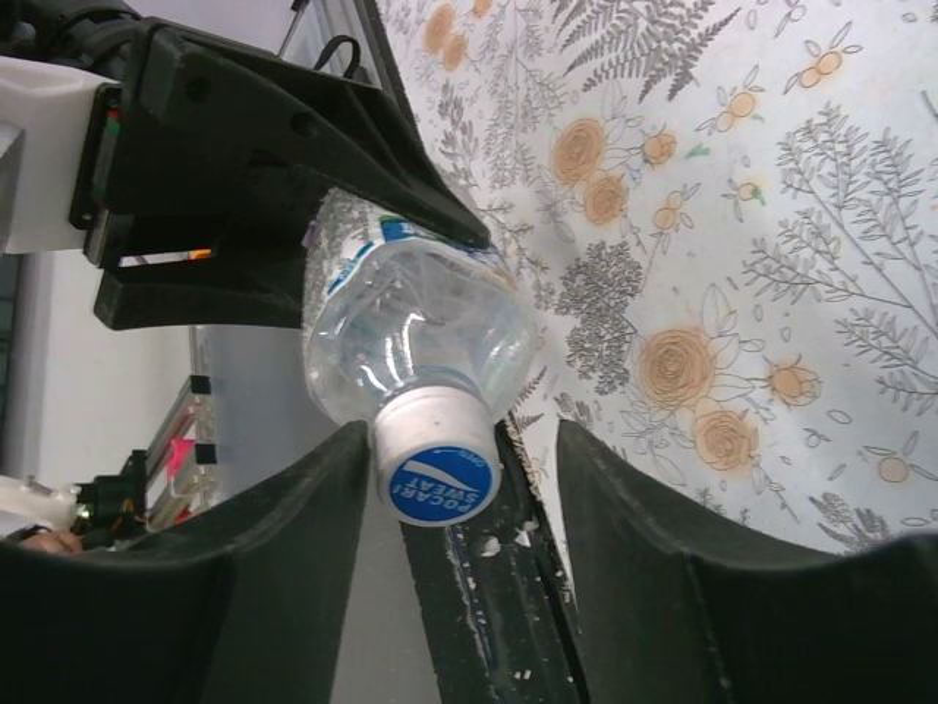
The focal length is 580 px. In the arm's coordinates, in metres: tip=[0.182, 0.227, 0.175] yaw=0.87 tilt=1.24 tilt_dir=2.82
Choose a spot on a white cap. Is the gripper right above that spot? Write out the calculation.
White cap: pixel (437, 465)
Where the gripper would land: (736, 451)
Gap right in the image ~ 0.010 m (measured in the arm's xy plane; from this camera angle, the point appears left of the landing spot)
Gap up in the image ~ -0.009 m
Image right, in the arm's axes = (cos(yaw), sin(yaw)) = (cos(0.87), sin(0.87)) = (0.645, 0.764)
Image up, in the arm's axes = (-sin(yaw), cos(yaw)) = (-0.764, 0.645)
Move = gap right * image right + gap up * image up = 0.010 * (0.645, 0.764) + (-0.009) * (-0.764, 0.645) = (0.013, 0.002) m
New position = tip + move = (0.182, 0.227) + (0.013, 0.002) = (0.195, 0.229) m
Distance to move = sqrt(0.013**2 + 0.002**2) = 0.013 m
Lined up (within 0.02 m)? 0.013 < 0.02, so yes
